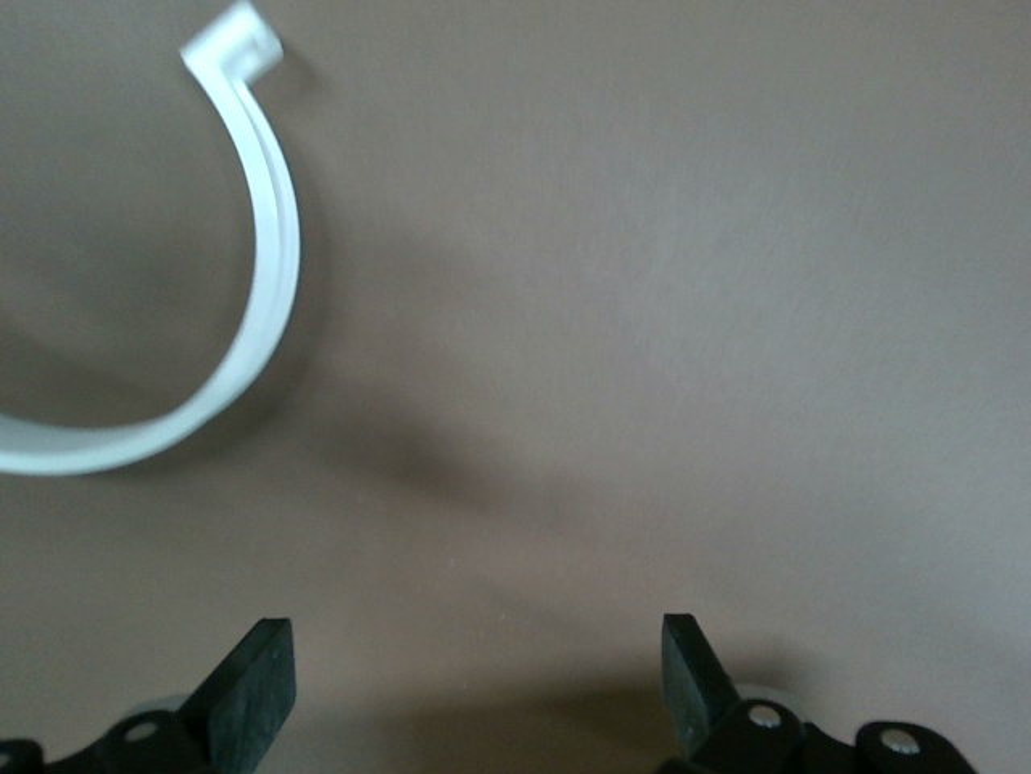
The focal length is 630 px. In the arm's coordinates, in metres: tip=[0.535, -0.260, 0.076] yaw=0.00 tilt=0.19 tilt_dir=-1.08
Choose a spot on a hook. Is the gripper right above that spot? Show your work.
Hook: pixel (260, 260)
Going straight down, the gripper lands at: (474, 499)
Offset right in the picture ~ -0.065 m
Offset up in the picture ~ 0.094 m
Picture right, in the arm's axes = (cos(yaw), sin(yaw)) = (cos(0.00), sin(0.00)) = (1.000, 0.000)
Picture up, in the arm's axes = (-sin(yaw), cos(yaw)) = (0.000, 1.000)
Move = offset right * picture right + offset up * picture up = -0.065 * (1.000, 0.000) + 0.094 * (0.000, 1.000) = (-0.065, 0.094) m
Goal = tip + move = (0.535, -0.260) + (-0.065, 0.094) = (0.470, -0.166) m
Length of the move = sqrt((-0.065)**2 + 0.094**2) = 0.114 m
Lined up (within 0.02 m)? 0.114 >= 0.02, so no
